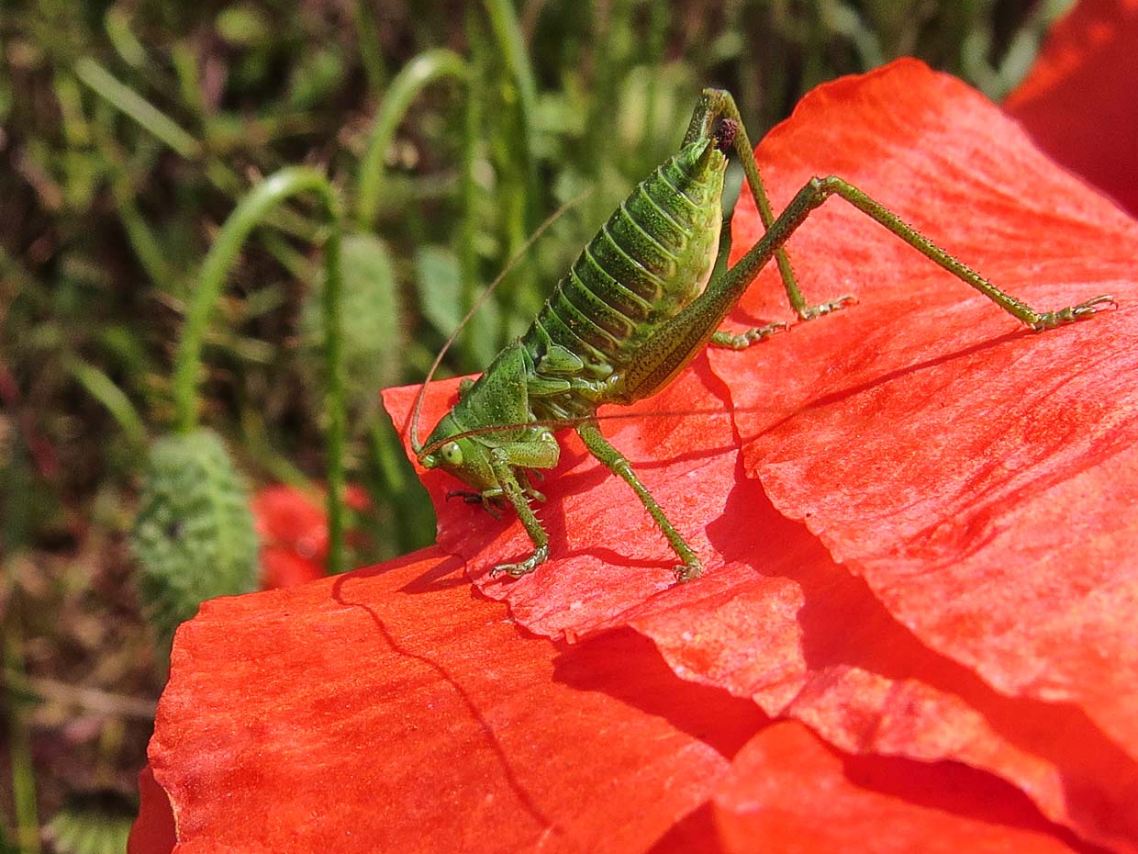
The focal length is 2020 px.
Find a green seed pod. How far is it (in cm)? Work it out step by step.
Position in the image: (193, 531)
Edge pixels: (168, 644), (201, 429)
Apparent size = √((201 - 168)² + (644 - 429)²) = 218 px
Actual size ≈ 1.8 cm
Depth = focal length · actual size / apparent size = 2020 · 1.8 / 218 = 16.7 cm
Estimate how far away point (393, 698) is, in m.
0.12
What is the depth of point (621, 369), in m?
0.15
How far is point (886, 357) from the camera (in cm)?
12.6
